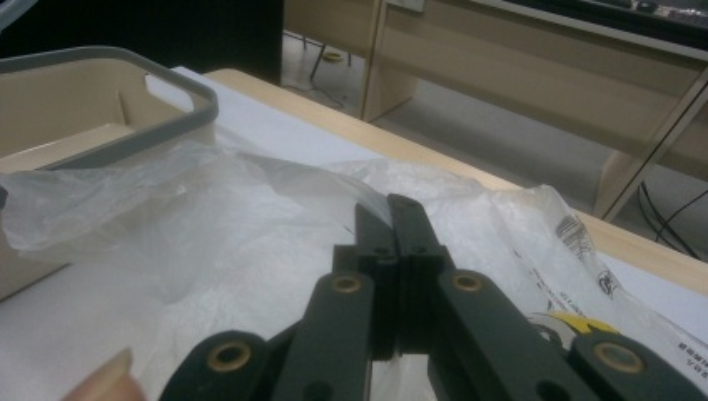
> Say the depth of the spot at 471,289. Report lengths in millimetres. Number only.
67
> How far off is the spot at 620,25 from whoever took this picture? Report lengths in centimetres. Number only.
117.5
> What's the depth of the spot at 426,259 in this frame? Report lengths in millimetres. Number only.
78
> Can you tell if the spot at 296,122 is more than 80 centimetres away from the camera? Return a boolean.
False
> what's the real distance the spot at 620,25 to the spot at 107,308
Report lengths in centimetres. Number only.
153.4
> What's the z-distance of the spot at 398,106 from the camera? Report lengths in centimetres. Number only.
222.4
